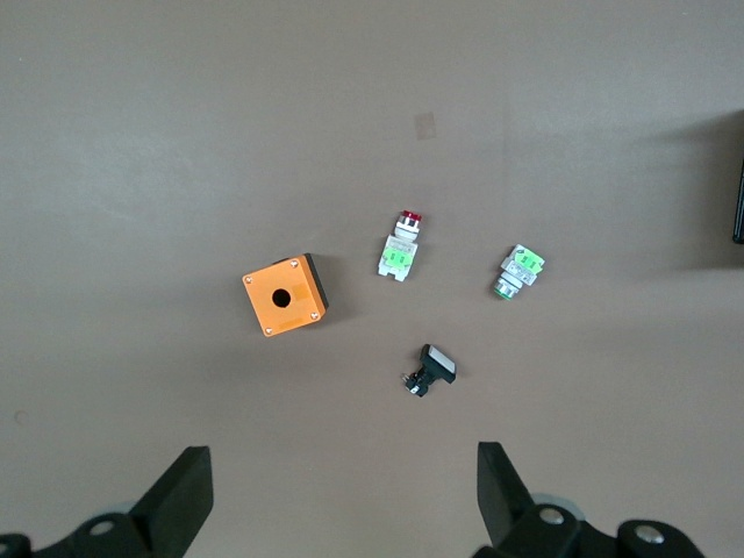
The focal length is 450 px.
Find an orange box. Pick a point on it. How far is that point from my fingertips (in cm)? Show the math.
Where the fingertips would meet: pixel (347, 454), depth ≈ 16.4 cm
Orange box: pixel (285, 291), depth ≈ 52.2 cm
Ahead = object depth - fingertip depth = 52.2 - 16.4 = 35.8 cm
Right of the fingertips ≈ -9.4 cm
Down from the fingertips ≈ -5.4 cm
Straight-line distance = sqrt(ahead^2 + right^2 + down^2) = sqrt(35.8^2 + (-9.4)^2 + (-5.4)^2) = 37.4 cm
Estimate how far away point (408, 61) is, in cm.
52.3
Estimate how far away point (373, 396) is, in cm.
59.8
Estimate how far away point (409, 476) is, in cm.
61.5
